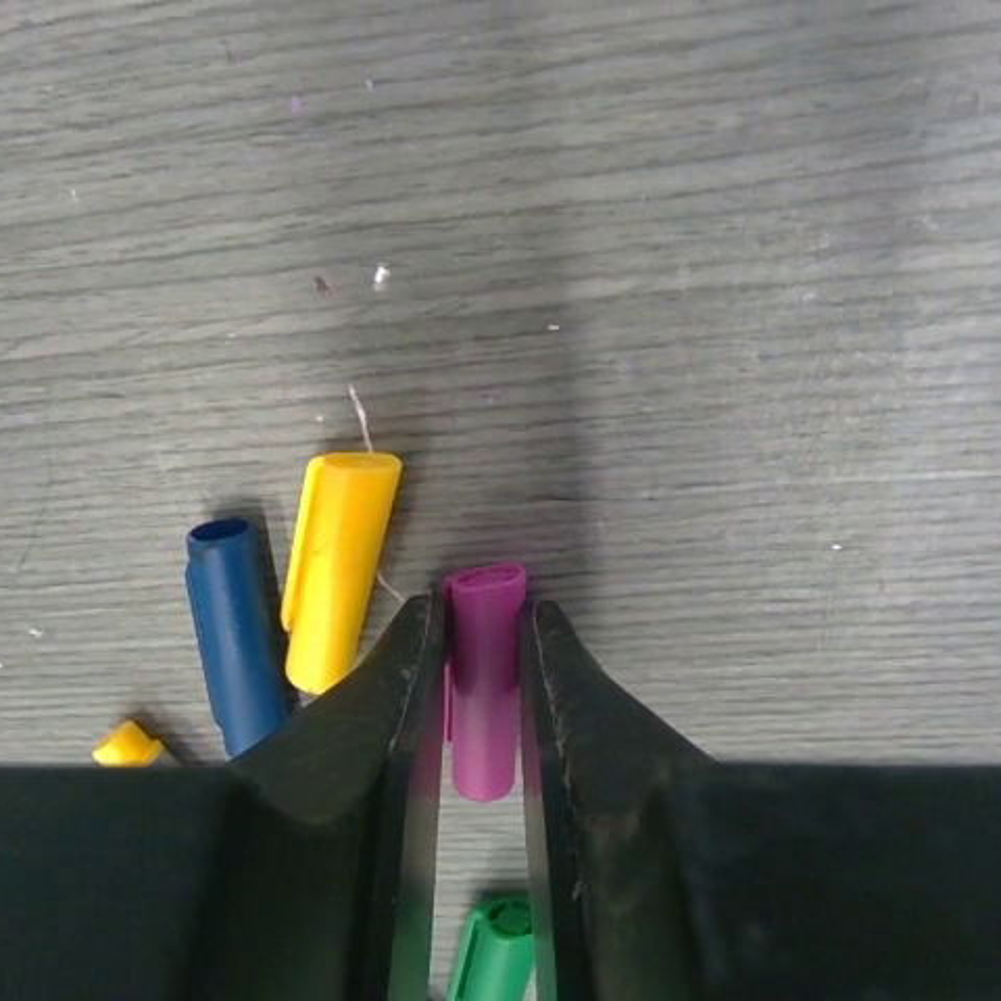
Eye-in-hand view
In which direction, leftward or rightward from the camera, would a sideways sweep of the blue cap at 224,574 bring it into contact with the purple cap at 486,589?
Rightward
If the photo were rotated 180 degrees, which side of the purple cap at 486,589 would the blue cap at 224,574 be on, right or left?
Right
